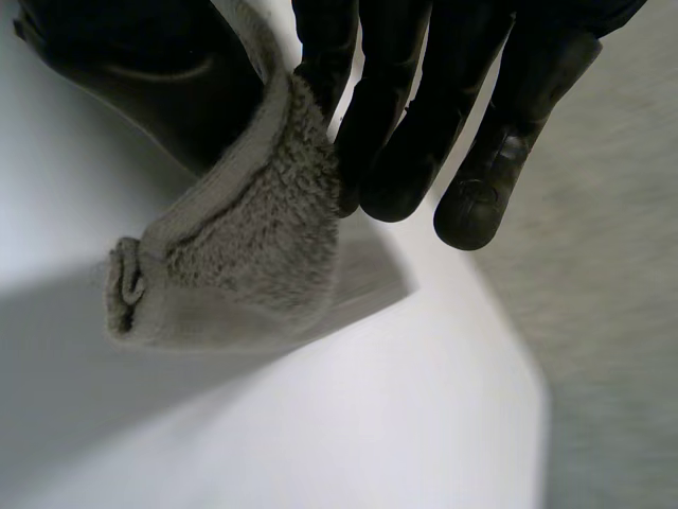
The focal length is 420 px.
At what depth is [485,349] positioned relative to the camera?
55.7 cm

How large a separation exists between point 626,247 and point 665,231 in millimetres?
46

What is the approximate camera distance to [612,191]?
21.57 inches

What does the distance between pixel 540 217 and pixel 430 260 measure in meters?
0.186

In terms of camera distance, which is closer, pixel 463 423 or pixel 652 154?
pixel 463 423

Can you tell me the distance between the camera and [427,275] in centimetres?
52.2

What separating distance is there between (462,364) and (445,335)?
0.129 ft

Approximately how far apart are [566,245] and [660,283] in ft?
0.402

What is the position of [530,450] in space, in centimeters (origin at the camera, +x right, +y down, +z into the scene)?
(24.6, 25.1, 52.2)

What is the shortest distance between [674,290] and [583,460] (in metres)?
0.308

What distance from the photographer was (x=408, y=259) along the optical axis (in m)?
0.497

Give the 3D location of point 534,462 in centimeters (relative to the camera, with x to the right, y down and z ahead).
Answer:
(24.9, 26.5, 51.8)

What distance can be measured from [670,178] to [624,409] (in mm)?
337

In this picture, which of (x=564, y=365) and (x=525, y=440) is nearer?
(x=525, y=440)

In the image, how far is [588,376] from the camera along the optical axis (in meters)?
0.621

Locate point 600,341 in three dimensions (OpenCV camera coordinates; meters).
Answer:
(0.385, 0.132, 0.601)

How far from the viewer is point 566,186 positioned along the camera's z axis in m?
0.572

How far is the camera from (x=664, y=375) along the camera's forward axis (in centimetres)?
57.3

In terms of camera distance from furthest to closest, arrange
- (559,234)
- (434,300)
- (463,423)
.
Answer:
(559,234)
(434,300)
(463,423)

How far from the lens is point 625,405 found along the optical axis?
0.606 m

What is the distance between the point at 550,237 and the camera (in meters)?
0.598

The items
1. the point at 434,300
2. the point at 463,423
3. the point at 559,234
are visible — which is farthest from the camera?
the point at 559,234

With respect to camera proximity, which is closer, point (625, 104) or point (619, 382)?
point (625, 104)
